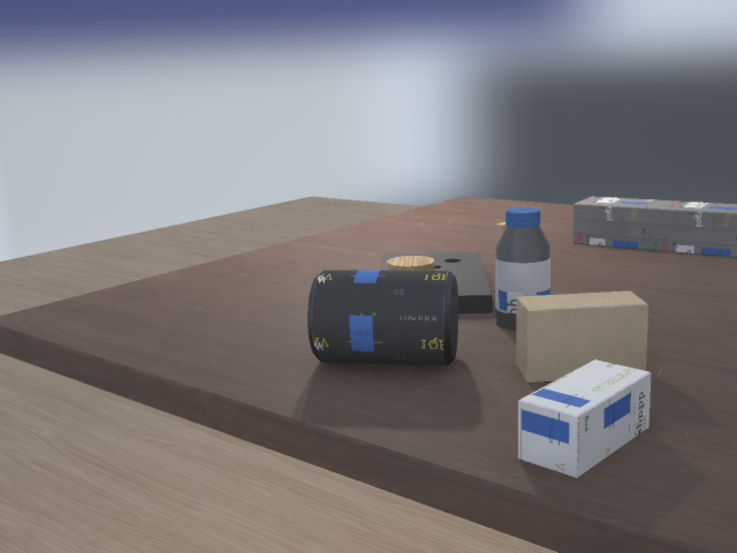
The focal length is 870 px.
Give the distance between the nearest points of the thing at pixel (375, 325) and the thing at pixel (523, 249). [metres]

0.066

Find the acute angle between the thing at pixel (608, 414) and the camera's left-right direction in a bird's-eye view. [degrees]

46

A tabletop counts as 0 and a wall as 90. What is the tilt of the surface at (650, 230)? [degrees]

90

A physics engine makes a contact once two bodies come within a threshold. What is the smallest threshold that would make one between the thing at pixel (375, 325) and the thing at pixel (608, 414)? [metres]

0.117

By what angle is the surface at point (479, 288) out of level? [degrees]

0

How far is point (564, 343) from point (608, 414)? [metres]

0.126

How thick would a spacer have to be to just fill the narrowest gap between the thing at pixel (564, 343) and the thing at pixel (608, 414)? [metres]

0.060

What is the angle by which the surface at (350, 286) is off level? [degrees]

34

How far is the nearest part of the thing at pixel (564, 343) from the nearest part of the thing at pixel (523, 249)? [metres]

0.085

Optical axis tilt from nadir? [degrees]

76

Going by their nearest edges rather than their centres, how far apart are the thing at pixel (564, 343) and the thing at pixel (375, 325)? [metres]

0.048

